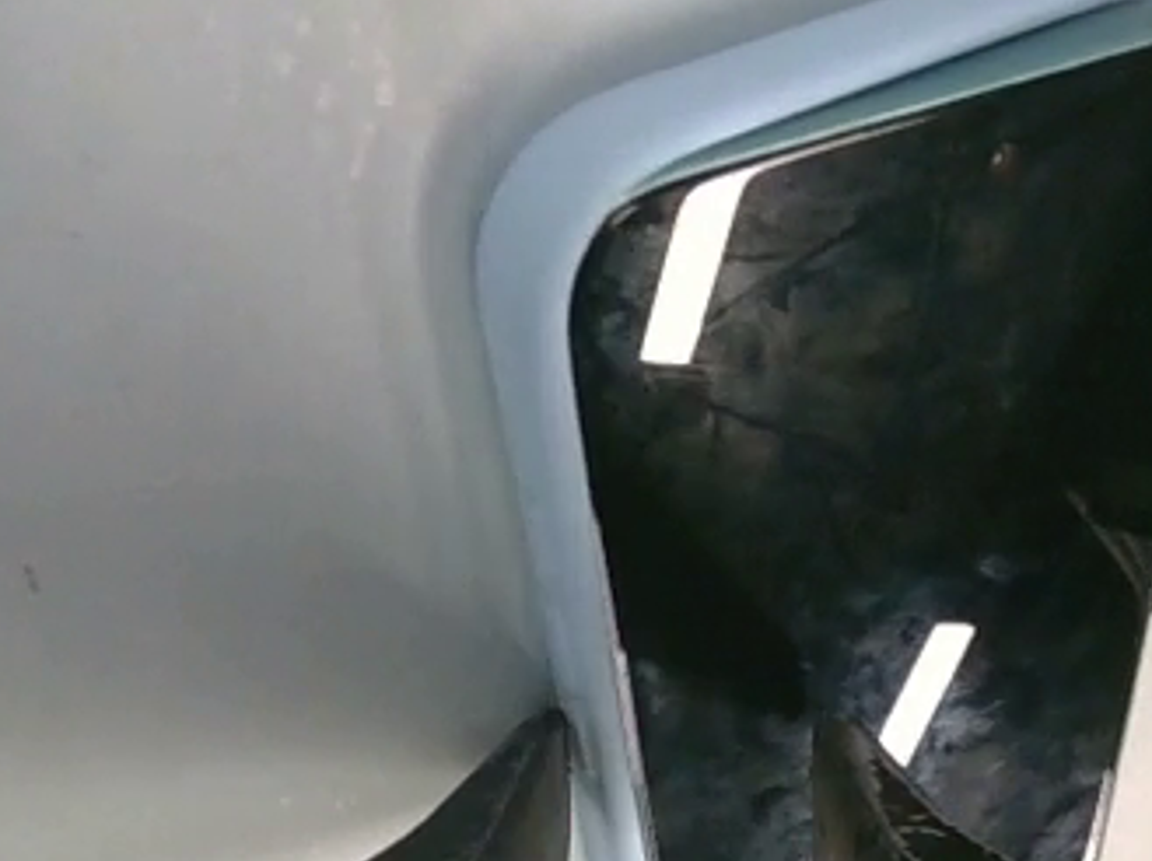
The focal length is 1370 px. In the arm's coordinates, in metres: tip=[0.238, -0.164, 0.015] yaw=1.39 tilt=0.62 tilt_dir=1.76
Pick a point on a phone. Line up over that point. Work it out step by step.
Phone: at (845, 295)
Going straight down, the gripper lands at: (681, 746)
Gap right in the image ≈ 0.016 m
Gap up in the image ≈ 0.052 m
Image right, in the arm's axes = (cos(yaw), sin(yaw)) = (cos(1.39), sin(1.39)) = (0.180, 0.984)
Image up, in the arm's axes = (-sin(yaw), cos(yaw)) = (-0.984, 0.180)
Move = gap right × image right + gap up × image up = 0.016 × (0.180, 0.984) + 0.052 × (-0.984, 0.180) = (-0.048, 0.025) m
Goal = tip + move = (0.238, -0.164) + (-0.048, 0.025) = (0.190, -0.139) m
Length of the move = √((-0.048)² + 0.025²) = 0.054 m
Lined up to begin with (within 0.02 m)? 0.054 ≥ 0.02, so no
